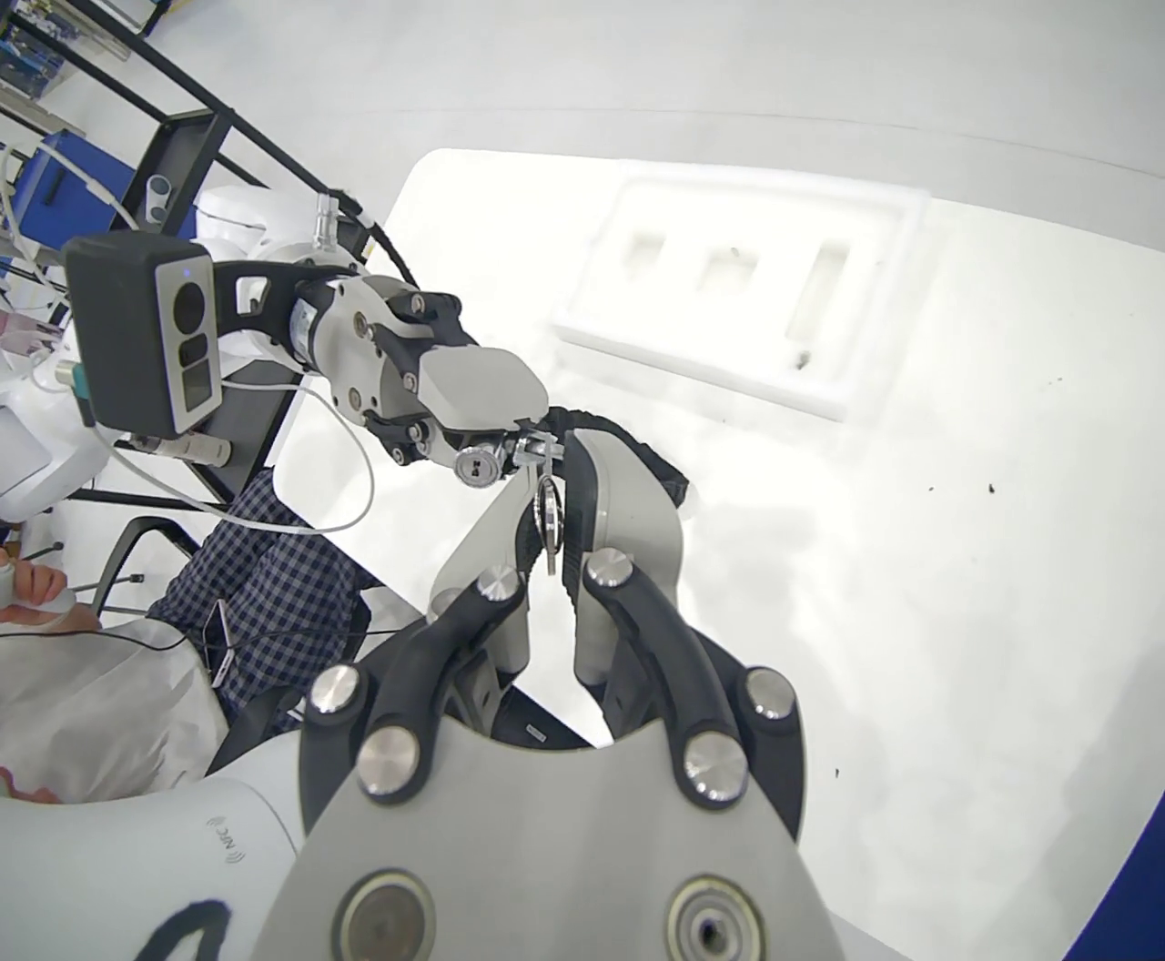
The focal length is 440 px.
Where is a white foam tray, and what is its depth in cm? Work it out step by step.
Position in the image: (738, 278)
Edges: (602, 224), (885, 307)
Apparent size = sqrt((885 - 602)**2 + (307 - 224)**2) = 295 px
Real size ~ 29.3 cm
Depth = focal length * real size / apparent size = 440 * 29.3 / 295 = 43.7 cm
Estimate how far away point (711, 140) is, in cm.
114.2
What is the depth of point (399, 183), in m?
1.625
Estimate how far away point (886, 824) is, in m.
0.313
